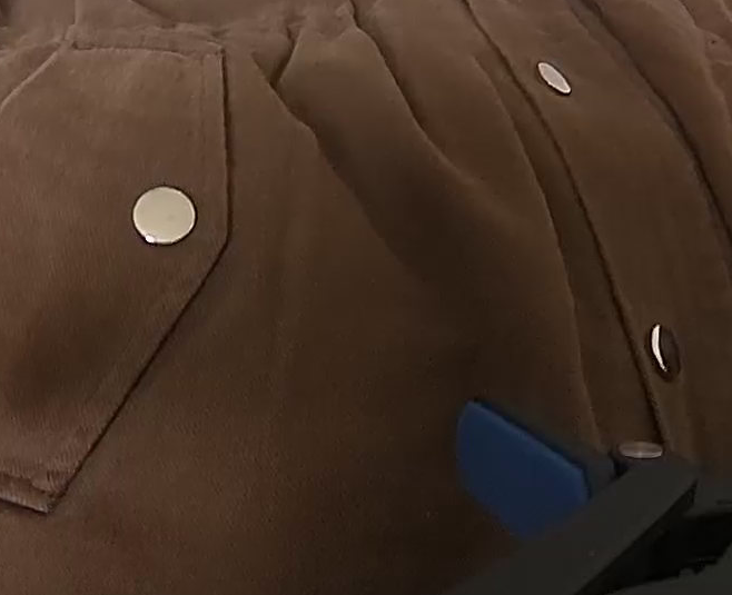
By my estimate, the spot at pixel (56, 119) is 7.0 inches from the camera.
The z-distance from the camera to the spot at pixel (237, 335) is 6.9 inches.
The spot at pixel (468, 439) appears at a camera distance of 5.6 inches.
The spot at pixel (651, 66) is at a depth of 11.0 inches.
By my estimate, the spot at pixel (448, 512) is 6.9 inches from the camera.
Measured point to point, the spot at pixel (2, 52) and the spot at pixel (651, 66) are 9.1 inches apart.
The camera is separated from the spot at pixel (224, 395) by 6.7 inches.
